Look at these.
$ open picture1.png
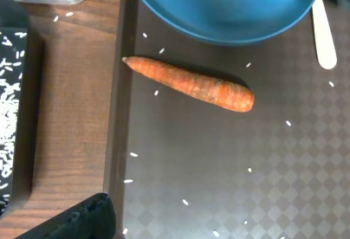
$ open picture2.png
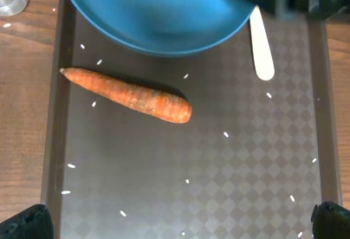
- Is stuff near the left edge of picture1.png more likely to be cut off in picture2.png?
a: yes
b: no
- a
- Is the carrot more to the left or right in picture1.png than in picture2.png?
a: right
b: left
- a
